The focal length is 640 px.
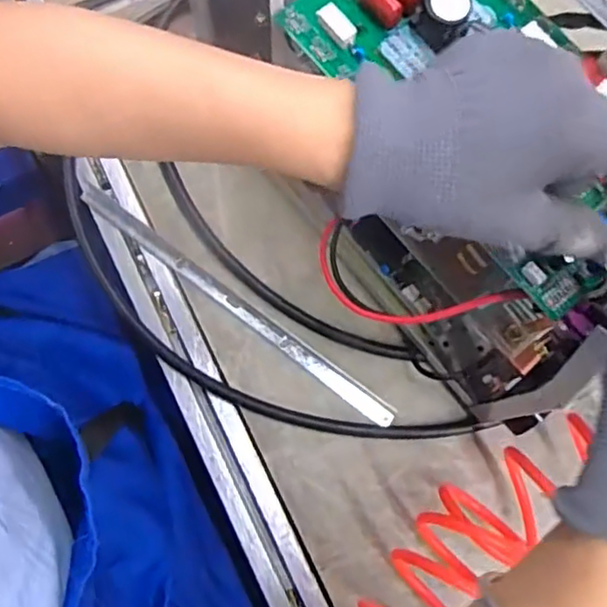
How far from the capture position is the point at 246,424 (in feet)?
1.658

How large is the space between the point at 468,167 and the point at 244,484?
1.097 ft

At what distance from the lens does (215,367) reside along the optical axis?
0.515m

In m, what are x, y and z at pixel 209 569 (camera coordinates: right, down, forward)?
(-0.078, 0.221, 0.531)

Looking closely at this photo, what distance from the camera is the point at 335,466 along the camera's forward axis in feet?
1.632

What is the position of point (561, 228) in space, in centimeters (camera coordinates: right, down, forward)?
(10.9, -3.2, 27.0)

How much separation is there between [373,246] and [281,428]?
0.527ft

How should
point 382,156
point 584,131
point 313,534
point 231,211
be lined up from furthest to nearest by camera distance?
point 231,211
point 313,534
point 382,156
point 584,131

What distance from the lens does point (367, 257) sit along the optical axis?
0.502 meters

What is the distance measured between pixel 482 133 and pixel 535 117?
19 millimetres

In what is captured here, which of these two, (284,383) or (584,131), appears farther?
(284,383)

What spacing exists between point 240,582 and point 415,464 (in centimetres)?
17.9

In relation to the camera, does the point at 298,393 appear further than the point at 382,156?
Yes

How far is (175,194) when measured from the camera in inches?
20.59

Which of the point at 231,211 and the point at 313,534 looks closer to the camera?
the point at 313,534

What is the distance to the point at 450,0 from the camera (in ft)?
1.111

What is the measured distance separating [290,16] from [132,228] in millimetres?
243

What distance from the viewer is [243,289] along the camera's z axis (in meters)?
0.528

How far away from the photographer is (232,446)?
0.505m

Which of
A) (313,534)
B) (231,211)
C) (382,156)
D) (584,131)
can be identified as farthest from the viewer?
(231,211)

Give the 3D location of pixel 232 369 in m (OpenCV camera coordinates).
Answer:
(-0.058, 0.053, 0.515)

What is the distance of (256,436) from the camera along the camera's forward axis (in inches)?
19.82

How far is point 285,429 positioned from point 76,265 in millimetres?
303
